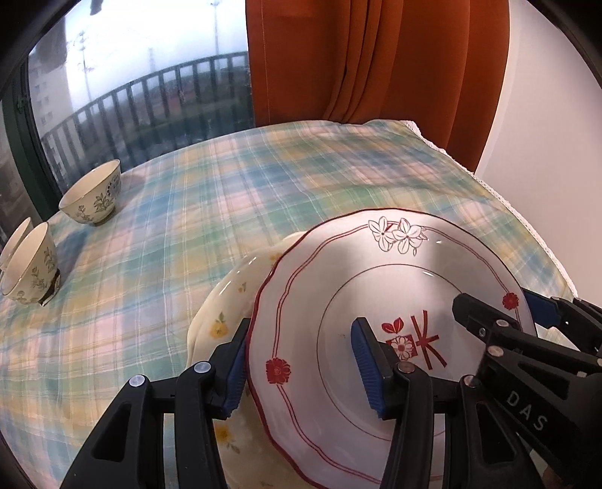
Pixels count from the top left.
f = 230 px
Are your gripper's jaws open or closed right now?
Open

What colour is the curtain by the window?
The curtain is a rusty orange-red.

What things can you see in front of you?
Plates, bowls, a tablecloth, a curtain, a window and a railing

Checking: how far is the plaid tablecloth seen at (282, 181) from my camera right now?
about 30.2 centimeters

